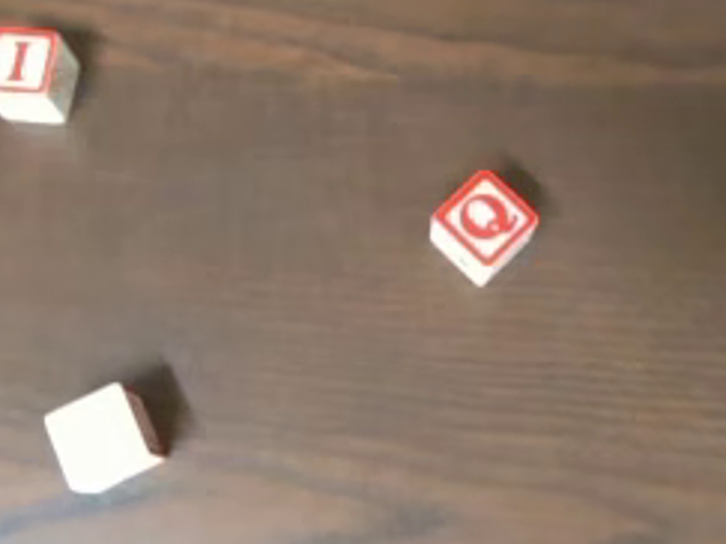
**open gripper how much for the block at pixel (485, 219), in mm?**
36 mm

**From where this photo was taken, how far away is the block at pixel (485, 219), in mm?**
373 mm

